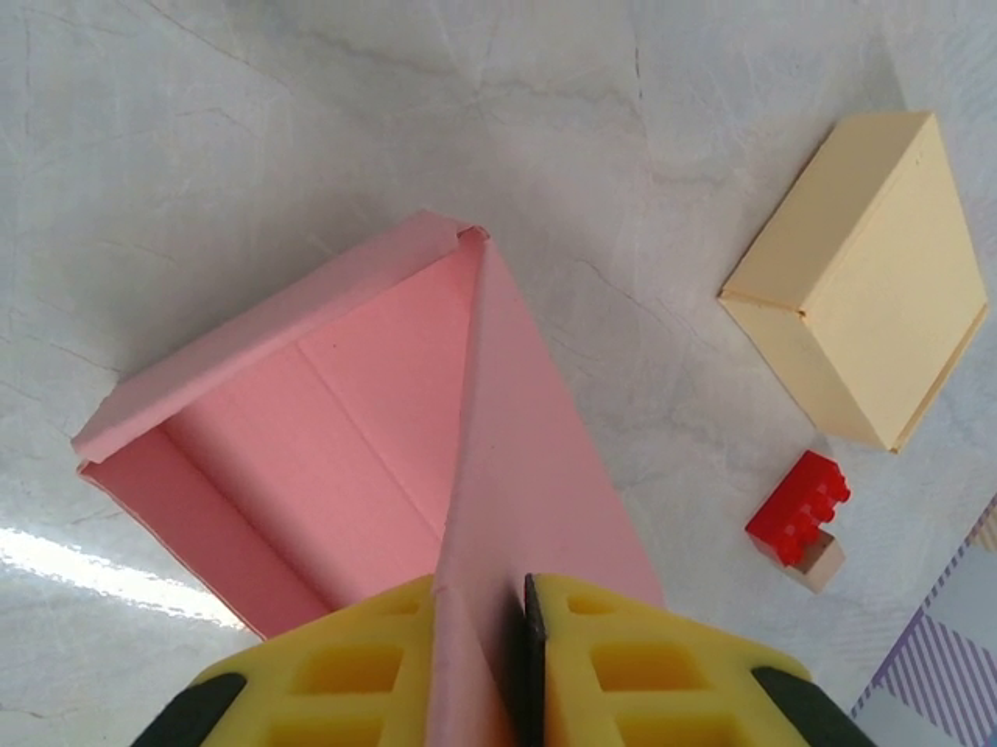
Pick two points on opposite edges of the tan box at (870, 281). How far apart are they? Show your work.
True span ≈ 12.8 cm
Opposite edges: (793, 396), (948, 167)
Apparent span = √((948 − 793)² + (396 − 167)²) = 277 px
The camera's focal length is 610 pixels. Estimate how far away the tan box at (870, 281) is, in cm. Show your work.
Distance = focal length × true span ÷ apparent span = 610 × 12.8 ÷ 277 = 28.2 cm
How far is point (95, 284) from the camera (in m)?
0.16
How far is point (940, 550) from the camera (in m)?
0.55
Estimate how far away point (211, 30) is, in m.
0.15
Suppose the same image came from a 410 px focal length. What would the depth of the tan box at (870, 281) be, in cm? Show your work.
Distance = focal length × true span ÷ apparent span = 410 × 12.8 ÷ 277 = 18.9 cm
